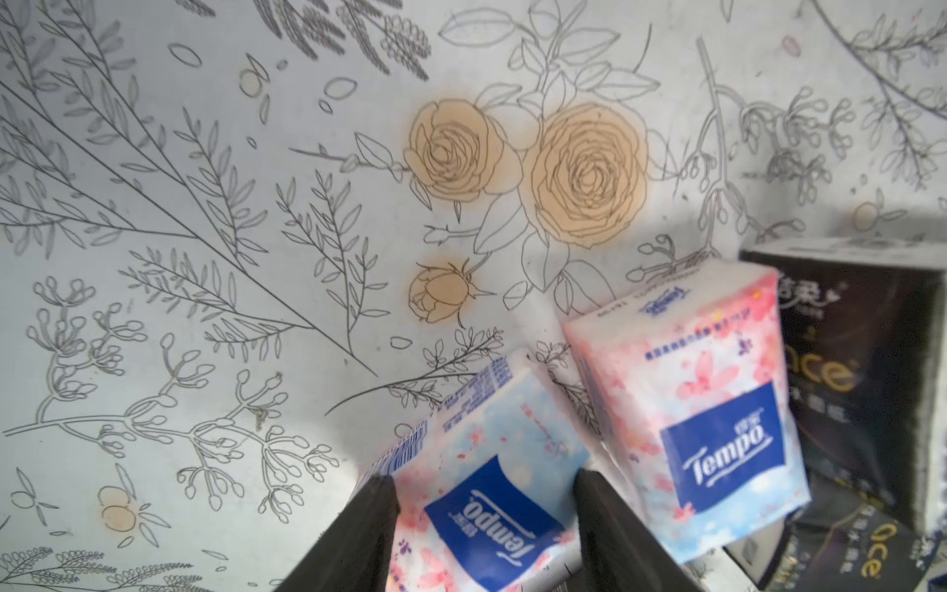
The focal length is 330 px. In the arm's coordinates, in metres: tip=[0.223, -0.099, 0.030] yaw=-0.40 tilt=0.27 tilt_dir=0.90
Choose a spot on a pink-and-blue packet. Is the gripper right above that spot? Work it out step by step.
Pink-and-blue packet: at (492, 462)
Going straight down, the gripper lands at: (479, 486)
Offset right in the picture ~ 0.003 m
Offset up in the picture ~ 0.012 m
Picture right, in the arm's axes = (cos(yaw), sin(yaw)) = (cos(-0.40), sin(-0.40)) = (0.921, -0.389)
Picture up, in the arm's axes = (-sin(yaw), cos(yaw)) = (0.389, 0.921)
Move = offset right * picture right + offset up * picture up = 0.003 * (0.921, -0.389) + 0.012 * (0.389, 0.921) = (0.007, 0.010) m
New position = tip + move = (0.223, -0.099) + (0.007, 0.010) = (0.230, -0.089) m
Distance to move = sqrt(0.007**2 + 0.010**2) = 0.012 m
Lined up (within 0.02 m)? 0.012 < 0.02, so yes
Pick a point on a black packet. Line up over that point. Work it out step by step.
Black packet: at (861, 359)
Going straight down, the gripper lands at: (479, 486)
Offset right in the picture ~ 0.090 m
Offset up in the picture ~ 0.039 m
Picture right, in the arm's axes = (cos(yaw), sin(yaw)) = (cos(-0.40), sin(-0.40)) = (0.921, -0.389)
Picture up, in the arm's axes = (-sin(yaw), cos(yaw)) = (0.389, 0.921)
Move = offset right * picture right + offset up * picture up = 0.090 * (0.921, -0.389) + 0.039 * (0.389, 0.921) = (0.098, 0.001) m
New position = tip + move = (0.223, -0.099) + (0.098, 0.001) = (0.321, -0.098) m
Distance to move = sqrt(0.098**2 + 0.001**2) = 0.098 m
Lined up to begin with (within 0.02 m)? 0.098 >= 0.02, so no
